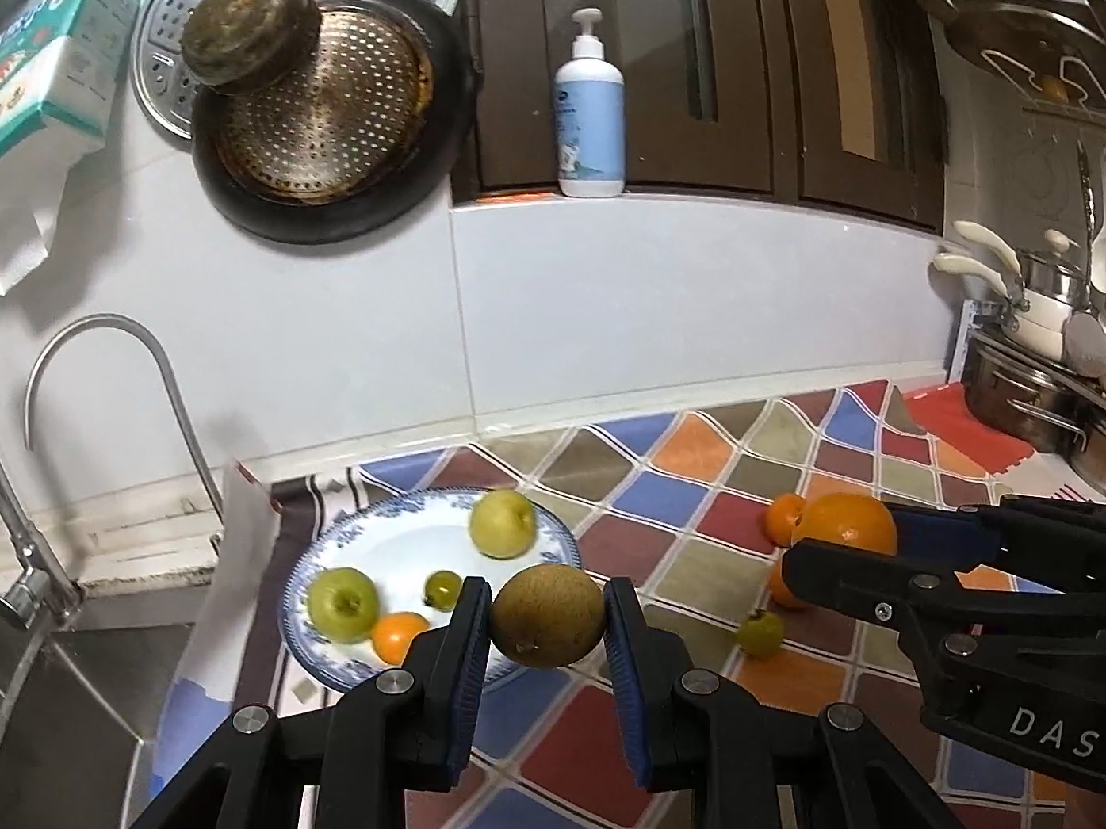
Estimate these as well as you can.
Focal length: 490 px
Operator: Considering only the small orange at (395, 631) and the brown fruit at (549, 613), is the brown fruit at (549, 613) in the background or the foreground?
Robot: the foreground
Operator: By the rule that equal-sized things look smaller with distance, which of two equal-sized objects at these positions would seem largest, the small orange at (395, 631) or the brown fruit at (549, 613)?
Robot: the brown fruit
